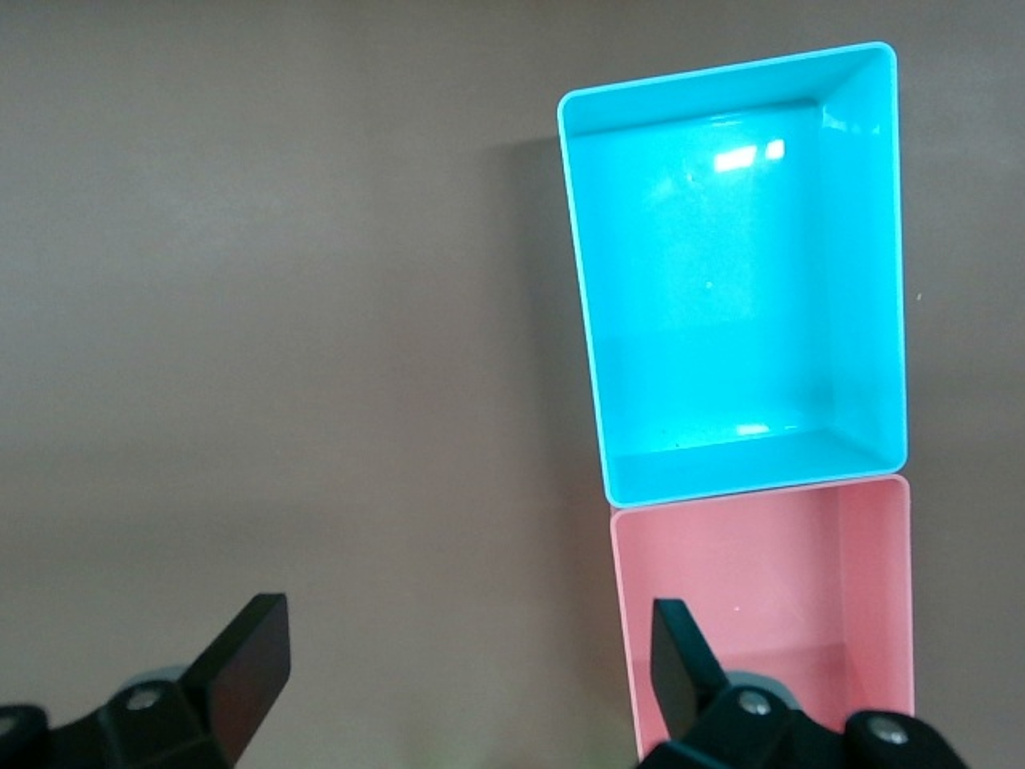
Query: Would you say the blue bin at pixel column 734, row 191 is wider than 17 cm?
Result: Yes
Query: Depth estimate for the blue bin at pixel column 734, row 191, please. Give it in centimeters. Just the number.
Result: 53
